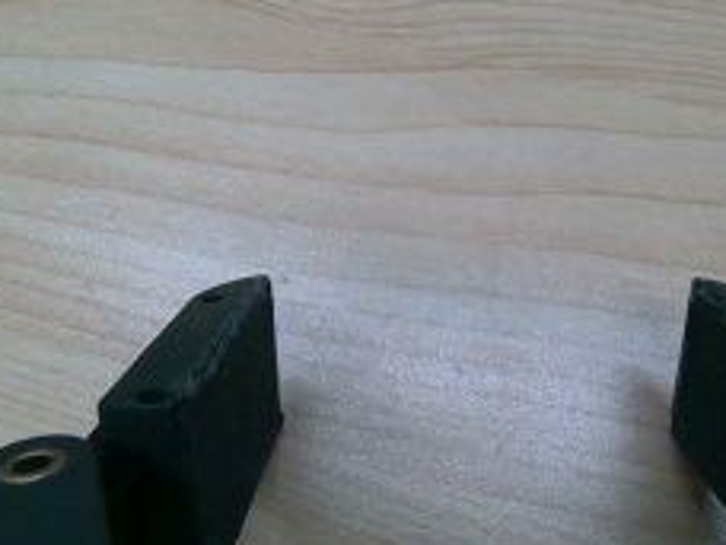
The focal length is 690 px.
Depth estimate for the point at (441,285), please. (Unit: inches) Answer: 4.7 in.
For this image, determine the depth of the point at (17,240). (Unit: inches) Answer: 5.1 in.
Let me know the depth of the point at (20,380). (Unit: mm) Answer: 115 mm.
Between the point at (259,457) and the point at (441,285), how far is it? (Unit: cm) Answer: 4.7 cm.
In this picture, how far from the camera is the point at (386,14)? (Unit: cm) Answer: 15.6 cm.
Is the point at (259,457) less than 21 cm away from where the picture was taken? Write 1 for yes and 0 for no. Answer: 1
